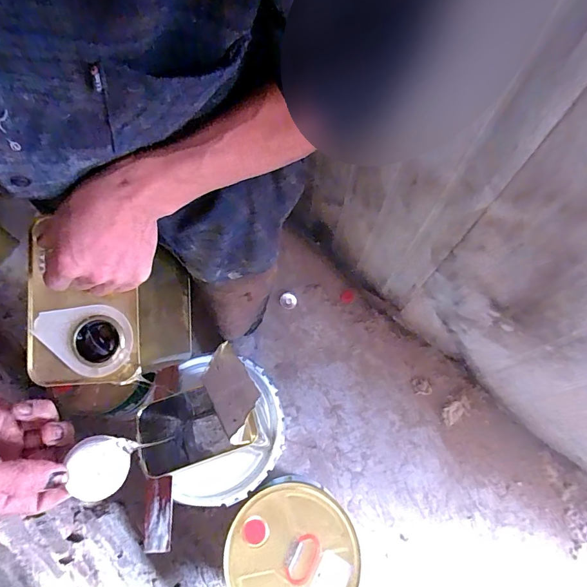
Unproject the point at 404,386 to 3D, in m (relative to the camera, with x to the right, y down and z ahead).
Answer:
(0.332, 0.279, 1.180)

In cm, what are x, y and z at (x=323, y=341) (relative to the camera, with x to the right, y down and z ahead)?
(9.2, 15.3, 124.3)

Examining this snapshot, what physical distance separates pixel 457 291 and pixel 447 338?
0.229 metres

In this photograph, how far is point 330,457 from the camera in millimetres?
1126

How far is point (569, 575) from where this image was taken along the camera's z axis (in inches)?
39.49

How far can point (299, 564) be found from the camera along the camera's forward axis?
0.750 meters

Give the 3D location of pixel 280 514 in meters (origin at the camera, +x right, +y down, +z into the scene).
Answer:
(-0.027, 0.450, 0.795)

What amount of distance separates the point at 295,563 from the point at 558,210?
765 mm

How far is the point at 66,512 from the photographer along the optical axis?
0.767 meters

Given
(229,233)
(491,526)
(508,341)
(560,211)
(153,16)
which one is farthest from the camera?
(491,526)

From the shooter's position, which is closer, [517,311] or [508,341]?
[517,311]

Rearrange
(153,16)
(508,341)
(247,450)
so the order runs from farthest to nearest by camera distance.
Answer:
(508,341) → (247,450) → (153,16)

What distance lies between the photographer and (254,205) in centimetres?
45.5

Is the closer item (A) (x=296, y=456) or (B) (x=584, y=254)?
(B) (x=584, y=254)

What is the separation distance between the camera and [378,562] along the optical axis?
1027 millimetres

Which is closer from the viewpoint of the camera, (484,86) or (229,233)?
(229,233)

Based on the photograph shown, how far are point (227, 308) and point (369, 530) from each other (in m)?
0.777

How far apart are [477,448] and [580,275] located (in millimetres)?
661

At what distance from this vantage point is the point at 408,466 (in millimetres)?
1104

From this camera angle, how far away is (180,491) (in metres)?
0.756

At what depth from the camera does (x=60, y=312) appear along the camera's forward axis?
1.237ft

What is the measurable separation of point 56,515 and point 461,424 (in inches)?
39.54

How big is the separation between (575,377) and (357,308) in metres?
0.589
